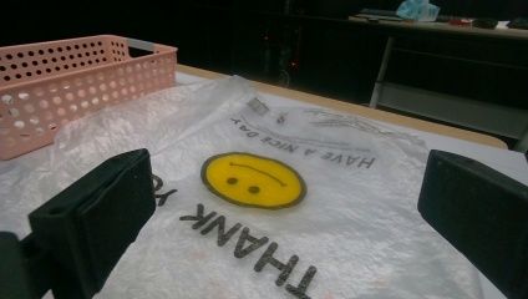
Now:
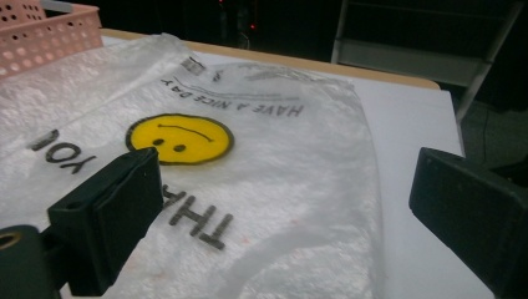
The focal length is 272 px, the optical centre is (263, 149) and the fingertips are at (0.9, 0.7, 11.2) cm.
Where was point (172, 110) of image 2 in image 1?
[241, 149]
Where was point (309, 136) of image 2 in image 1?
[383, 190]
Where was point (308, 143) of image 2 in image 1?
[383, 198]
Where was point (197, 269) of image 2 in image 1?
out of view
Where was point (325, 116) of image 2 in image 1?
[399, 171]
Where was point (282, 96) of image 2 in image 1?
[351, 146]
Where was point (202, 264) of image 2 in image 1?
out of view
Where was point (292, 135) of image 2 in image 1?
[364, 187]
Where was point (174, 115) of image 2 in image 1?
[244, 154]
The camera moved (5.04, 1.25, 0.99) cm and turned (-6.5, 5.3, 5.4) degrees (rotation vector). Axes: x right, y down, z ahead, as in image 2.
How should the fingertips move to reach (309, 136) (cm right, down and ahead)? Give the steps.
Match in image 1: (383, 190)
Lens distortion: small
Corrected for the turn = (383, 190) rotated by (6.5, -5.3, -5.4) degrees = (355, 148)
Parallax in x = 355 - 309 = 46 px
Pixels from centre = 355 - 263 = 92 px
Depth = (focal length · move right - pixels from centre · move ahead) / parallax = (272 · 5.04 - 92 · 0.99) / 46 = (1370.88 - 91.08) / 46 = 1279.8 / 46 = 27.8 cm
Right of the camera = (x - centre x) · depth / focal length = (309 - 263) · 27.8 / 272 = 4.7 cm
Down from the camera = (y - centre y) · depth / focal length = (136 - 149) · 27.8 / 272 = -1.3 cm
Offset = (right, down, depth) - fingertips = (4.7, -1.3, 27.8) - (0.9, 0.7, 11.2) = (3.8, -2.0, 16.6) cm
Would the fingertips close on that exact spot? no
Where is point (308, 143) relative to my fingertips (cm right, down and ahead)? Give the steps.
Match in image 1: (383, 198)
Lens distortion: small
Corrected for the turn = (383, 198) rotated by (6.5, -5.3, -5.4) degrees = (355, 156)
Parallax in x = 355 - 308 = 47 px
Pixels from centre = 355 - 263 = 92 px
Depth = (focal length · move right - pixels from centre · move ahead) / parallax = (272 · 5.04 - 92 · 0.99) / 47 = (1370.88 - 91.08) / 47 = 1279.8 / 47 = 27.2 cm
Right of the camera = (x - centre x) · depth / focal length = (308 - 263) · 27.2 / 272 = 4.5 cm
Down from the camera = (y - centre y) · depth / focal length = (143 - 149) · 27.2 / 272 = -0.6 cm
Offset = (right, down, depth) - fingertips = (4.5, -0.6, 27.2) - (0.9, 0.7, 11.2) = (3.6, -1.3, 16.0) cm
Would the fingertips close on that exact spot? no
